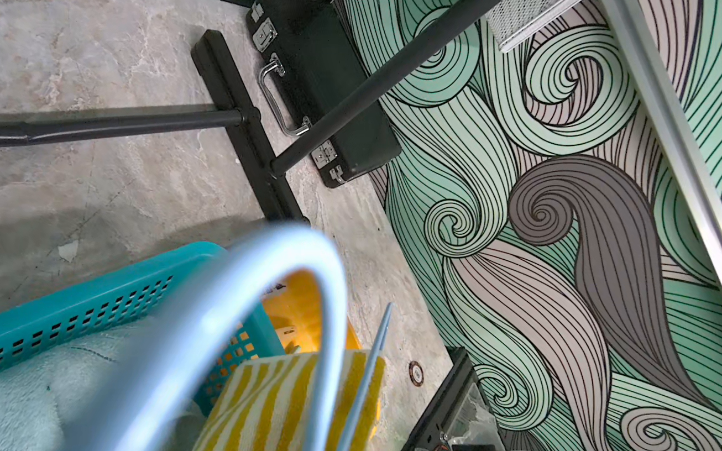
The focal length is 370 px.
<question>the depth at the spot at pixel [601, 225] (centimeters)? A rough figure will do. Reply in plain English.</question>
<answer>Somewhere near 67 cm.</answer>
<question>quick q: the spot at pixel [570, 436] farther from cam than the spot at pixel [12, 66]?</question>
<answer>Yep.</answer>
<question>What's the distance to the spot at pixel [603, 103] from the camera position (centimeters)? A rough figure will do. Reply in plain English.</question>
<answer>Roughly 64 cm from the viewpoint.</answer>
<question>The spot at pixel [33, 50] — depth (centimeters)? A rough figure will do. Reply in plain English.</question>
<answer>Somewhere near 33 cm.</answer>
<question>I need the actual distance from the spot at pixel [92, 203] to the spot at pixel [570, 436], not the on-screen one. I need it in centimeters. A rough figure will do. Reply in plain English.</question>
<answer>Close to 89 cm.</answer>
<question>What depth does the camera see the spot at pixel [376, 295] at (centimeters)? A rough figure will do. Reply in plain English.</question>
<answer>64 cm from the camera.</answer>
